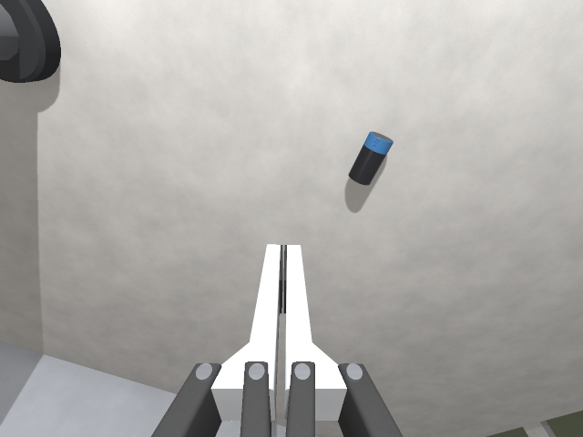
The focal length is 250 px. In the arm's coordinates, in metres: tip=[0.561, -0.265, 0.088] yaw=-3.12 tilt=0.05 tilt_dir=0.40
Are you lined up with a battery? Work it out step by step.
Battery: pixel (370, 157)
Spot straight below the gripper: (294, 149)
Gap right in the picture ~ 0.078 m
Gap up in the picture ~ 0.002 m
Picture right, in the arm's axes = (cos(yaw), sin(yaw)) = (cos(-3.12), sin(-3.12)) = (-1.000, -0.022)
Picture up, in the arm's axes = (-sin(yaw), cos(yaw)) = (0.022, -1.000)
Move = gap right * picture right + gap up * picture up = 0.078 * (-1.000, -0.022) + 0.002 * (0.022, -1.000) = (-0.078, -0.004) m
Goal = tip + move = (0.561, -0.265) + (-0.078, -0.004) = (0.483, -0.269) m
Length of the move = sqrt((-0.078)**2 + (-0.004)**2) = 0.078 m
Lined up (within 0.02 m)? 0.078 >= 0.02, so no
